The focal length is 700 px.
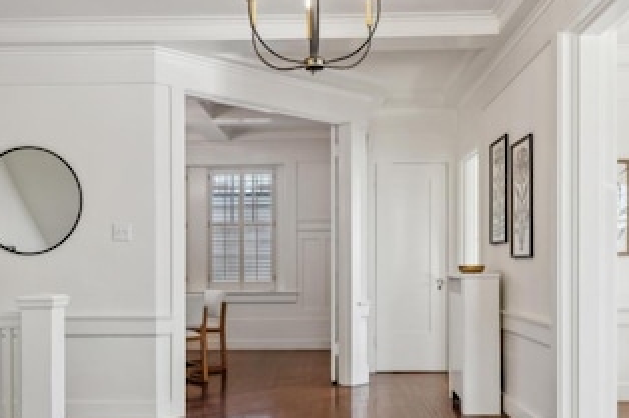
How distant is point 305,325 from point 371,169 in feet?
8.18

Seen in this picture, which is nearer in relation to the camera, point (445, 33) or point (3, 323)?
point (3, 323)

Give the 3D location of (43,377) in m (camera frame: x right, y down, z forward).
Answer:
(-1.41, 0.88, 3.57)

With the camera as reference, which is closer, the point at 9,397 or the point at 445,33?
the point at 9,397

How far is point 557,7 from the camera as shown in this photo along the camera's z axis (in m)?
3.84

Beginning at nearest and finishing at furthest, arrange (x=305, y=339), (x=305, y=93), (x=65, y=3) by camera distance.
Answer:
(x=65, y=3)
(x=305, y=93)
(x=305, y=339)

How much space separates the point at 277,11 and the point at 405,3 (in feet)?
2.65

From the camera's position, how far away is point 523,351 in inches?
175

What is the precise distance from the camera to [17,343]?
3756 mm

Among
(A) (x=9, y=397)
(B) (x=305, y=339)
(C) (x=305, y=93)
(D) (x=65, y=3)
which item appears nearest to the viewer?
(A) (x=9, y=397)

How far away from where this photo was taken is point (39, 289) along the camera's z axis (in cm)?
482

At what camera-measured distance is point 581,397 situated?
3.66 meters

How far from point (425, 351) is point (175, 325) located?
284 centimetres

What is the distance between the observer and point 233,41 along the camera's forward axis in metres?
4.79

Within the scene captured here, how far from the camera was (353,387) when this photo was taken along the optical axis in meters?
5.92

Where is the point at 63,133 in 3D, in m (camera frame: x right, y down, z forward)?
(-1.76, -0.52, 4.91)

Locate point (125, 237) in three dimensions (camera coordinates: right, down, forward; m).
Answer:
(-1.32, 0.20, 4.85)

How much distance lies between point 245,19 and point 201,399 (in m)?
2.95

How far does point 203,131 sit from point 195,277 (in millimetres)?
1848

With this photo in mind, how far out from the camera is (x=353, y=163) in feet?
20.4

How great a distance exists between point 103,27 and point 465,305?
312 centimetres

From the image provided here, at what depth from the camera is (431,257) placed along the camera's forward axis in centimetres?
682

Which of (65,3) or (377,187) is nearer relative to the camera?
(65,3)
